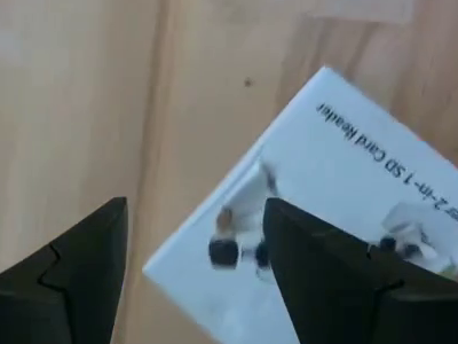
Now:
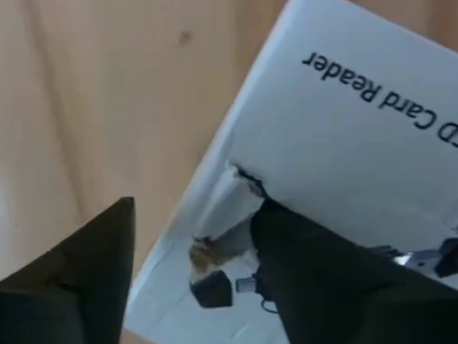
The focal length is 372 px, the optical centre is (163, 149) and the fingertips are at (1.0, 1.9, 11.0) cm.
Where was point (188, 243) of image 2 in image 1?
[217, 210]
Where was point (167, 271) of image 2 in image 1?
[195, 232]
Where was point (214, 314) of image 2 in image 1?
[220, 274]
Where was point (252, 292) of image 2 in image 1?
[251, 262]
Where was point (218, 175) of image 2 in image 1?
[250, 165]
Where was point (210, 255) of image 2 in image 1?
[230, 223]
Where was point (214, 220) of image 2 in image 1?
[239, 197]
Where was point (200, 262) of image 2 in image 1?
[223, 226]
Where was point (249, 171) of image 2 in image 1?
[268, 168]
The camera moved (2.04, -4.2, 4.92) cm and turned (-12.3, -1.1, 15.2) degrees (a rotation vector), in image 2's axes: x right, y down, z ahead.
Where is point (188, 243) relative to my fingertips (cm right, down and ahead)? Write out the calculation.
Same point in image 1: (217, 210)
Lens distortion: small
Without the rotation = (217, 210) rotated by (12.3, 1.1, -15.2) degrees = (227, 113)
Disparity in y = 113 - 243 = -130 px
Pixels from centre = 113 - 149 = -36 px
Depth = (focal length · move down - pixels from centre · move ahead) / disparity = (372 · (-4.2) - (-36) · 4.92) / (-130) = (-1562.4 - (-177.12)) / (-130) = -1385.28 / (-130) = 10.7 cm
Right of the camera = (x - centre x) · depth / focal length = (188 - 163) · 10.7 / 372 = 0.7 cm
Down from the camera = (y - centre y) · depth / focal length = (243 - 149) · 10.7 / 372 = 2.7 cm
From the fingertips = (right, down, depth) - fingertips = (0.7, 2.7, 10.7) - (1.0, 1.9, 11.0) = (-0.3, 0.8, -0.3) cm
Is that point where the fingertips would close? yes
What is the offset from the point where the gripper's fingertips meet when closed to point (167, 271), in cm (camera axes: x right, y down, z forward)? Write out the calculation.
Same point in image 1: (195, 232)
Lens distortion: small
Without the rotation = (195, 232) rotated by (12.3, 1.1, -15.2) degrees = (211, 140)
Disparity in y = 140 - 271 = -131 px
Pixels from centre = 140 - 149 = -9 px
Depth = (focal length · move down - pixels from centre · move ahead) / disparity = (372 · (-4.2) - (-9) · 4.92) / (-131) = (-1562.4 - (-44.28)) / (-131) = -1518.12 / (-131) = 11.6 cm
Right of the camera = (x - centre x) · depth / focal length = (167 - 163) · 11.6 / 372 = 0.1 cm
Down from the camera = (y - centre y) · depth / focal length = (271 - 149) · 11.6 / 372 = 3.8 cm
From the fingertips = (right, down, depth) - fingertips = (0.1, 3.8, 11.6) - (1.0, 1.9, 11.0) = (-0.9, 1.9, 0.6) cm
Is that point where the fingertips would close? no
